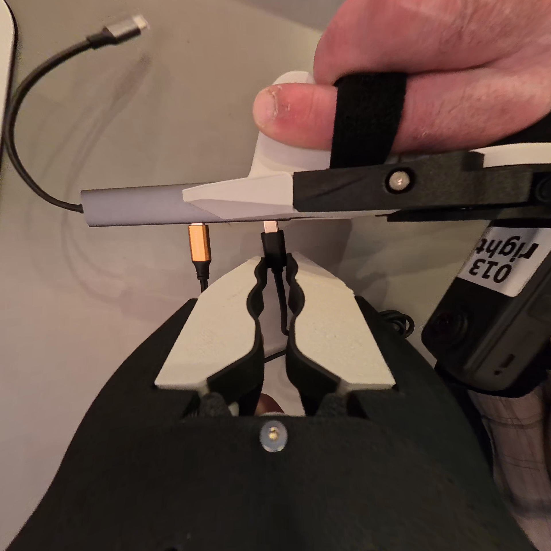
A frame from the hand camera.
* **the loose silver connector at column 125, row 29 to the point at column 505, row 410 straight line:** 54.2 centimetres
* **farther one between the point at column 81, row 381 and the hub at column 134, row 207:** The point at column 81, row 381
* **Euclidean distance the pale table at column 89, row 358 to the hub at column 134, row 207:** 18.9 centimetres
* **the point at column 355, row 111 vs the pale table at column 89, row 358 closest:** The point at column 355, row 111
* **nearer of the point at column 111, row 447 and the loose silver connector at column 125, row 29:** The point at column 111, row 447
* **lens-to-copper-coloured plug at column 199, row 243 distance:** 13.2 centimetres
